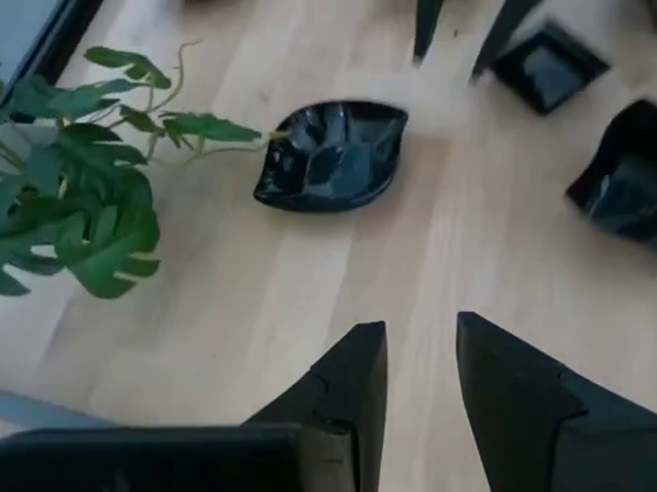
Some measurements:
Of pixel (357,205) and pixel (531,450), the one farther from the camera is pixel (357,205).
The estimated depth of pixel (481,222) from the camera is twenty-seven centimetres.
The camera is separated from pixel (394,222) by twenty-nine centimetres.
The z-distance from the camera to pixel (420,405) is twenty-four centimetres.
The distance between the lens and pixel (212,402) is twenty-seven centimetres.
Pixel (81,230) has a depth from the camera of twenty-three centimetres.
